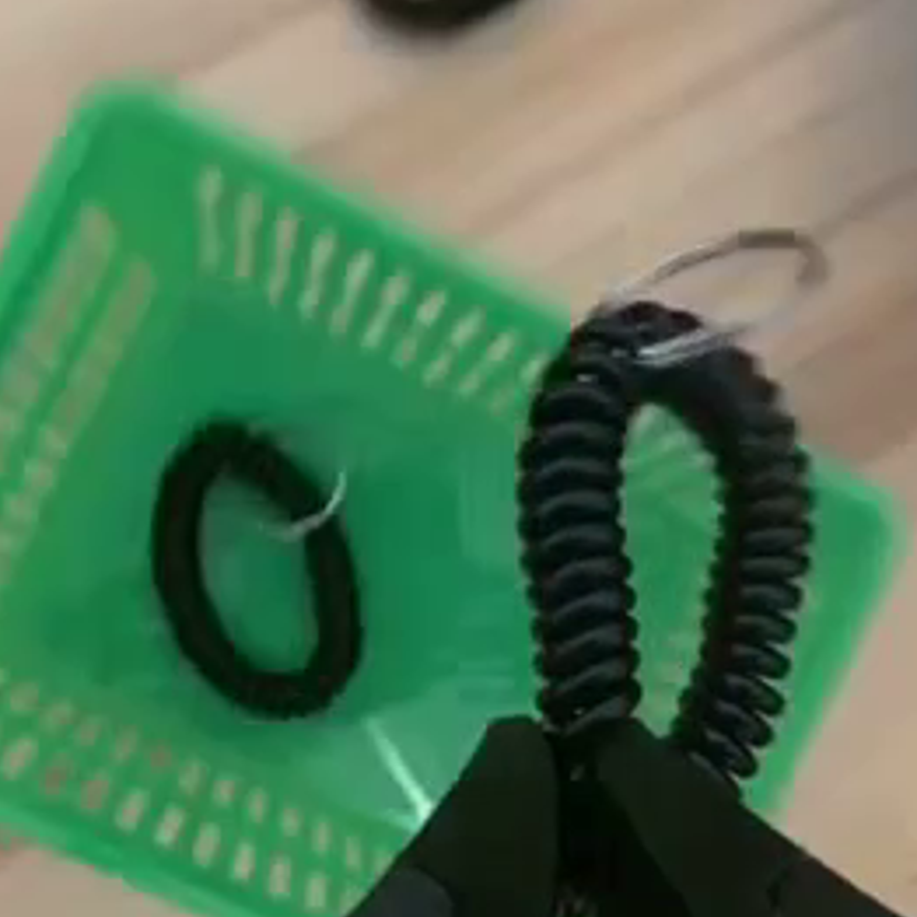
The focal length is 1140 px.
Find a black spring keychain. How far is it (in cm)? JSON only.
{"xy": [649, 358], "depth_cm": 11.0}
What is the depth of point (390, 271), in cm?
19.3
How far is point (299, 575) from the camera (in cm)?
22.5
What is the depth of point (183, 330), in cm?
21.9
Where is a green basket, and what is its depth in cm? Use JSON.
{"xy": [204, 292], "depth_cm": 21.7}
